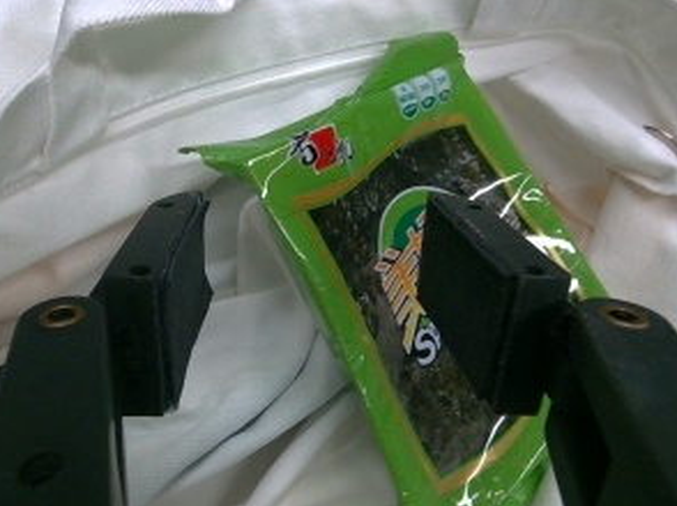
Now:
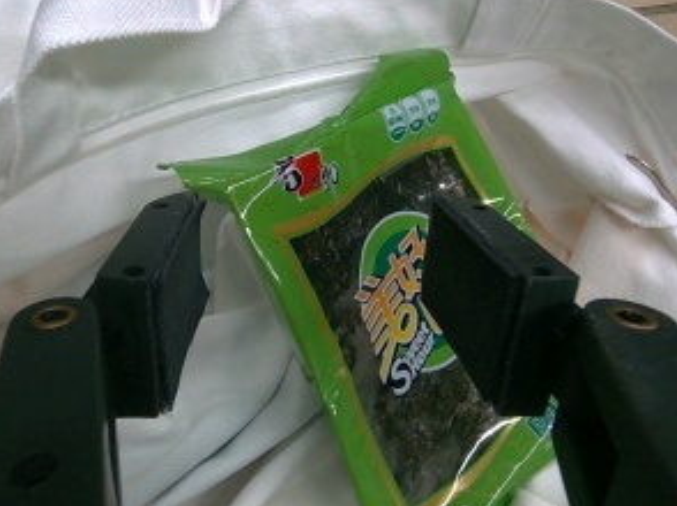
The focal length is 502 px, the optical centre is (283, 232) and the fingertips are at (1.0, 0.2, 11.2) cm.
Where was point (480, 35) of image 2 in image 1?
[487, 16]
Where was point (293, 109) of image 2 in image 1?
[307, 95]
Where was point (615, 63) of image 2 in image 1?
[627, 34]
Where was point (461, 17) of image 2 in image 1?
out of view
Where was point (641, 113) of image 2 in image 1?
[656, 83]
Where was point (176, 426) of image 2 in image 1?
[203, 403]
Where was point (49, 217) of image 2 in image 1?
[80, 197]
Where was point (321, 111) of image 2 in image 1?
[334, 94]
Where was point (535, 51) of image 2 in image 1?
[544, 29]
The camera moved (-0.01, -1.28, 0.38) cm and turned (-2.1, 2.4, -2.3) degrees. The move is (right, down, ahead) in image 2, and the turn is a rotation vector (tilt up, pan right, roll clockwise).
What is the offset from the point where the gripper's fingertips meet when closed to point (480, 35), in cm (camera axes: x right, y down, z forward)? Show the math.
Same point in image 1: (487, 16)
Lens distortion: small
Corrected for the turn = (487, 16) rotated by (2.1, -2.4, 2.3) degrees = (475, 6)
Parallax in y = 6 - 35 = -29 px
Pixels from centre = 6 - 232 = -226 px
Depth = (focal length × move down - pixels from centre × move ahead) / parallax = (502 × (-1.28) - (-226) × 0.38) / (-29) = (-642.56 - (-85.88)) / (-29) = -556.68 / (-29) = 19.2 cm
Right of the camera = (x - centre x) × depth / focal length = (480 - 283) × 19.2 / 502 = 7.5 cm
Down from the camera = (y - centre y) × depth / focal length = (35 - 232) × 19.2 / 502 = -7.5 cm
Offset = (right, down, depth) - fingertips = (7.5, -7.5, 19.2) - (1.0, 0.2, 11.2) = (6.5, -7.7, 8.0) cm
Is that point where the fingertips would close? no
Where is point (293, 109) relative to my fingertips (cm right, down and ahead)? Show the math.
Same point in image 1: (307, 95)
Lens distortion: small
Corrected for the turn = (307, 95) rotated by (2.1, -2.4, 2.3) degrees = (292, 76)
Parallax in y = 76 - 109 = -33 px
Pixels from centre = 76 - 232 = -156 px
Depth = (focal length × move down - pixels from centre × move ahead) / parallax = (502 × (-1.28) - (-156) × 0.38) / (-33) = (-642.56 - (-59.28)) / (-33) = -583.28 / (-33) = 17.7 cm
Right of the camera = (x - centre x) × depth / focal length = (293 - 283) × 17.7 / 502 = 0.4 cm
Down from the camera = (y - centre y) × depth / focal length = (109 - 232) × 17.7 / 502 = -4.3 cm
Offset = (right, down, depth) - fingertips = (0.4, -4.3, 17.7) - (1.0, 0.2, 11.2) = (-0.6, -4.5, 6.5) cm
Is that point where the fingertips would close? no
